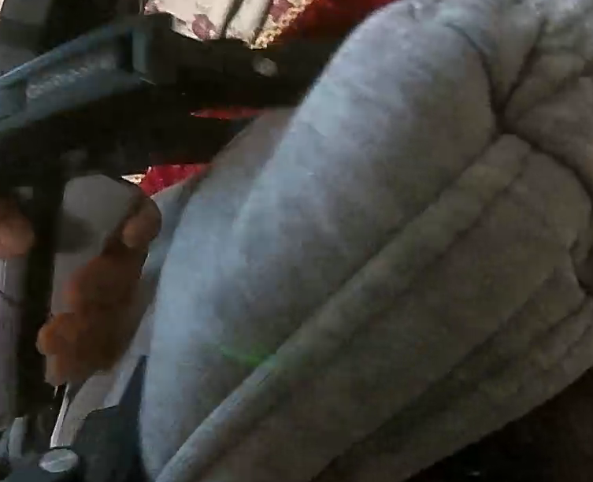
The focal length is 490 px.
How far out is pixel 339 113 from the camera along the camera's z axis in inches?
2.96

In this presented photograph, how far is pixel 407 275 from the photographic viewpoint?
0.231 feet

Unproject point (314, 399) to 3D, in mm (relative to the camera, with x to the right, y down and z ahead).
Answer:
(3, 26, 76)

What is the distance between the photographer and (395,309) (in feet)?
0.235

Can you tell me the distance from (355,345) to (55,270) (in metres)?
0.134

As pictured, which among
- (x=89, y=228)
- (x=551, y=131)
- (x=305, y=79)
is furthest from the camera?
(x=89, y=228)

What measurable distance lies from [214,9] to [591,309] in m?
0.343

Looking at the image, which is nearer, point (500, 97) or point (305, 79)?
point (500, 97)

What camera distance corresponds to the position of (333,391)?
0.247 feet

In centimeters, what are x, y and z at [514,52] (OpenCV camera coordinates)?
(3.5, -3.0, 6.8)

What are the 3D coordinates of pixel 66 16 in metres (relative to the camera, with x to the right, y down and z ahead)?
(-0.084, -0.084, 0.152)

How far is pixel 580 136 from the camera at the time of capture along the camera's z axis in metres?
0.064

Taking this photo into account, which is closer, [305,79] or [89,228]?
[305,79]

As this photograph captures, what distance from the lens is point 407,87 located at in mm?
68

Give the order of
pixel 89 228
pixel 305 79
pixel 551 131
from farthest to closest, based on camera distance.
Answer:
1. pixel 89 228
2. pixel 305 79
3. pixel 551 131

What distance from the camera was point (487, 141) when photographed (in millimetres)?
69

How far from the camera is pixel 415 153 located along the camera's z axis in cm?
6.8

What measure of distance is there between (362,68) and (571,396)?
0.078m

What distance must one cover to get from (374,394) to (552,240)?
3.7 centimetres

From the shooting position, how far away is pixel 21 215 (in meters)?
0.149

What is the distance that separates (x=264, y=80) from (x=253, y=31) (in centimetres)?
23.8

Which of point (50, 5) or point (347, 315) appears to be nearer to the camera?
point (347, 315)
